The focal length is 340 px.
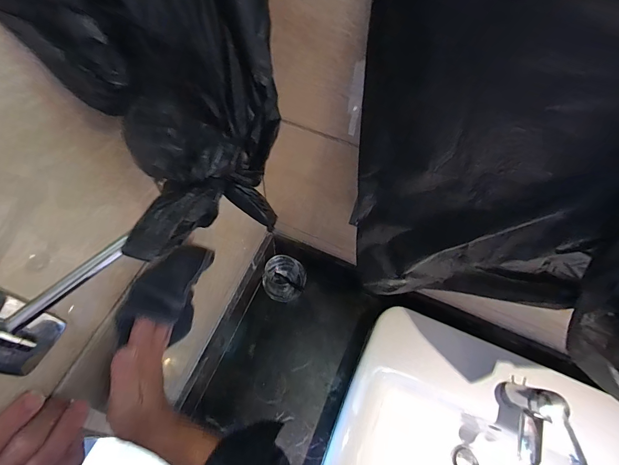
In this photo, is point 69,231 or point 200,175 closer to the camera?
point 200,175

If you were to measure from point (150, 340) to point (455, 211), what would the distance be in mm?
383

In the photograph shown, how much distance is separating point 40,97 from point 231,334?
643mm

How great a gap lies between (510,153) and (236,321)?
64.3 cm

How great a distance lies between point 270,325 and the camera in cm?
77.7

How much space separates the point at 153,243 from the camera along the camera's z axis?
23.5 cm

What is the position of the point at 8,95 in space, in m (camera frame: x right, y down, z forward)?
(-0.177, -0.080, 0.193)

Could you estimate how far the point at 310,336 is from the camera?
0.769 m

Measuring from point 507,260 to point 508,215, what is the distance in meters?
0.099

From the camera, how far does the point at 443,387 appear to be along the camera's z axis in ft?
2.237

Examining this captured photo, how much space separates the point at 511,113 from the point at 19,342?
0.423 meters

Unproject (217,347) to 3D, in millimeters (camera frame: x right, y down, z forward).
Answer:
(-205, 258, 745)

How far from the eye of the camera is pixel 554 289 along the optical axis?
1.475 feet

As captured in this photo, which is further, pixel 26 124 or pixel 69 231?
pixel 69 231

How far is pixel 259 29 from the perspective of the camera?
24.2 centimetres

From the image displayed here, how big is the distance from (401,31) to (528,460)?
0.665 metres

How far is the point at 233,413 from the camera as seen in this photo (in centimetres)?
69.2

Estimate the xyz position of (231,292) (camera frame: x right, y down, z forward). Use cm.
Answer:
(-16.2, 12.5, 69.3)

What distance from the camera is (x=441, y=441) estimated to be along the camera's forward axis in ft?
2.386

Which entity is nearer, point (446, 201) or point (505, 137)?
point (505, 137)

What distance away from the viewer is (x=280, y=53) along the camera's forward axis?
15.77 inches

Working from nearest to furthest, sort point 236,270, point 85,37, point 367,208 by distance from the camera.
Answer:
point 85,37 → point 367,208 → point 236,270

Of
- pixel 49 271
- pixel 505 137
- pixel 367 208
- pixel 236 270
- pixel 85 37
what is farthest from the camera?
pixel 236 270
